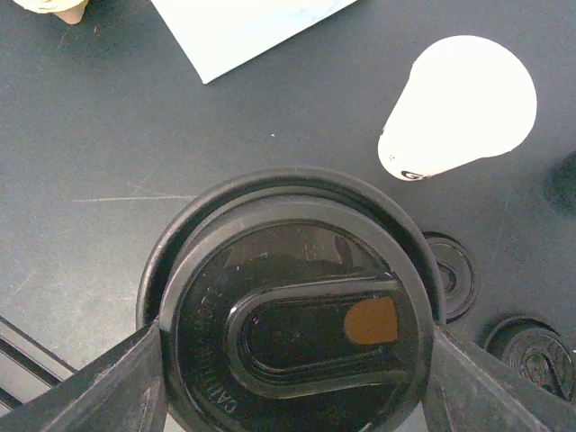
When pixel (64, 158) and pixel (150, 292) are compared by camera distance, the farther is pixel (64, 158).
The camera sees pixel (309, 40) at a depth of 35.7 cm.
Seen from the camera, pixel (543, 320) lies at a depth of 32.1 cm.
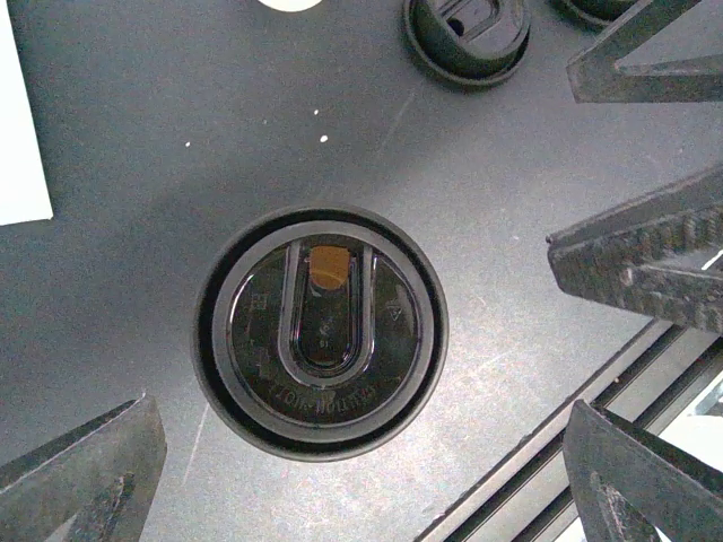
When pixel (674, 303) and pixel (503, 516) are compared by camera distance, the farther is pixel (503, 516).
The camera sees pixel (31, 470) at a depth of 6.2 cm.
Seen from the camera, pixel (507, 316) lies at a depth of 28.1 cm.
